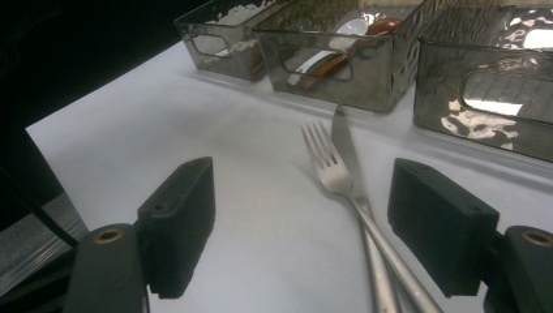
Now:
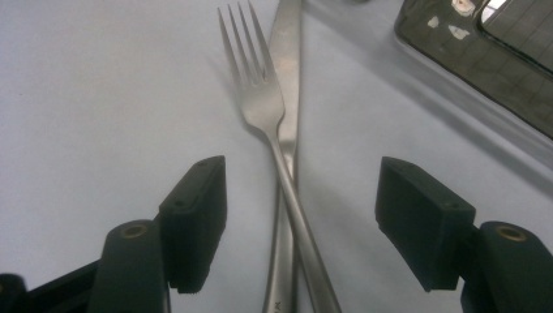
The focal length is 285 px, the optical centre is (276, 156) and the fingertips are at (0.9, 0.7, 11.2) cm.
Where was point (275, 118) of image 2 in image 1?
[347, 183]
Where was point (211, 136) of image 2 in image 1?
[303, 205]
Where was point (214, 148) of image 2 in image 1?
[306, 212]
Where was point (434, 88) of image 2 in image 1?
[456, 151]
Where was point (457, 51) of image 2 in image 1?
[462, 126]
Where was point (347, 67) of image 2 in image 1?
[388, 149]
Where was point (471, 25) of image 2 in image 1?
[464, 109]
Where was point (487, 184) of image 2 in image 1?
[525, 203]
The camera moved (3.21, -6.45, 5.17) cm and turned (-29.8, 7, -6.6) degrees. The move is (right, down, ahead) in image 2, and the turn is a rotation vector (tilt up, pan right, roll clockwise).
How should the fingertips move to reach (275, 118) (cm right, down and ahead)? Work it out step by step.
In image 1: (347, 183)
Lens distortion: small
With the camera's turn undone = (347, 183) rotated by (29.8, -7, 6.6) degrees = (320, 35)
Disparity in y = 35 - 118 = -83 px
Pixels from centre = 35 - 156 = -121 px
Depth = (focal length * move down - pixels from centre * move ahead) / disparity = (285 * (-6.45) - (-121) * 5.17) / (-83) = (-1838.25 - (-625.57)) / (-83) = -1212.68 / (-83) = 14.6 cm
Right of the camera = (x - centre x) * depth / focal length = (275 - 276) * 14.6 / 285 = -0.1 cm
Down from the camera = (y - centre y) * depth / focal length = (118 - 156) * 14.6 / 285 = -1.9 cm
From the fingertips = (right, down, depth) - fingertips = (-0.1, -1.9, 14.6) - (0.9, 0.7, 11.2) = (-1.0, -2.6, 3.4) cm
Between the fingers? no
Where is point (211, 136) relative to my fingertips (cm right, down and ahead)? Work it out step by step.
In image 1: (303, 205)
Lens distortion: small
With the camera's turn undone = (303, 205) rotated by (29.8, -7, 6.6) degrees = (271, 53)
Disparity in y = 53 - 136 = -83 px
Pixels from centre = 53 - 156 = -103 px
Depth = (focal length * move down - pixels from centre * move ahead) / disparity = (285 * (-6.45) - (-103) * 5.17) / (-83) = (-1838.25 - (-532.51)) / (-83) = -1305.74 / (-83) = 15.7 cm
Right of the camera = (x - centre x) * depth / focal length = (211 - 276) * 15.7 / 285 = -3.6 cm
Down from the camera = (y - centre y) * depth / focal length = (136 - 156) * 15.7 / 285 = -1.1 cm
From the fingertips = (right, down, depth) - fingertips = (-3.6, -1.1, 15.7) - (0.9, 0.7, 11.2) = (-4.5, -1.8, 4.5) cm
Between the fingers? no
